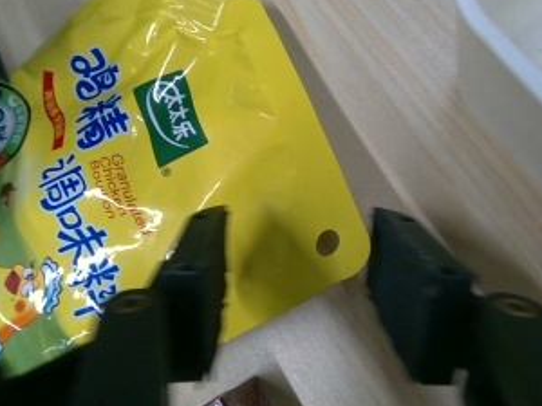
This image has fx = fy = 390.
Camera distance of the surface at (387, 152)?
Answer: Looks like 12.2 cm.
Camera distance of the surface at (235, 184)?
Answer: Looks like 12.2 cm.
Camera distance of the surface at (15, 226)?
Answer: Looks like 14.1 cm.
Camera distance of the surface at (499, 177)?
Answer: Looks like 11.1 cm.
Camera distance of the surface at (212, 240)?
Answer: Looks like 8.1 cm.
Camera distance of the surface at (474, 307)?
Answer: Looks like 6.7 cm.
